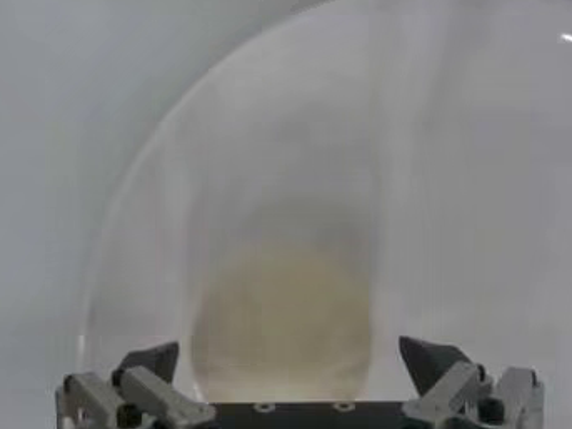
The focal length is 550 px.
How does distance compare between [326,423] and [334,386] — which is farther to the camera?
[334,386]

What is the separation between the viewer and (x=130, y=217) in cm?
22.8

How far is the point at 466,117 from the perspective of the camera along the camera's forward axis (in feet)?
0.80

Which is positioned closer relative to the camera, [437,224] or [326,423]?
[326,423]

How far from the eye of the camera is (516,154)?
246mm

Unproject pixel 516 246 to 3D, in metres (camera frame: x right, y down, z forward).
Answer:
(0.103, 0.014, 0.250)

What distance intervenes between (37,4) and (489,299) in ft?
0.80

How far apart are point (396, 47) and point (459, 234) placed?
8.6cm

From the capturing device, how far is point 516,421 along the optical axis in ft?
0.49

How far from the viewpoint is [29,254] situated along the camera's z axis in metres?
0.25

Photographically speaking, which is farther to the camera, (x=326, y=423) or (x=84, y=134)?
(x=84, y=134)

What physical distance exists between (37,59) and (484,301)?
22.9 centimetres

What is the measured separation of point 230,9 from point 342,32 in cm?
5.4

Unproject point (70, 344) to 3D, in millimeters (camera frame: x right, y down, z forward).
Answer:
(-100, 60, 249)

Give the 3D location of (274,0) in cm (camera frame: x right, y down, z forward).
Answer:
(-0.5, -9.5, 24.7)

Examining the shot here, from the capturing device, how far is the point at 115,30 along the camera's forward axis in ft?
0.80

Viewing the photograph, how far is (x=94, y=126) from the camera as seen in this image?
0.805 ft

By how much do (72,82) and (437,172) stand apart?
16.8 centimetres

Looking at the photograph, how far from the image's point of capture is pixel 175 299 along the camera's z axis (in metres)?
0.24

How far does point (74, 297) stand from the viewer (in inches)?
9.76

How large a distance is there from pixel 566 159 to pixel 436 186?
0.06 meters
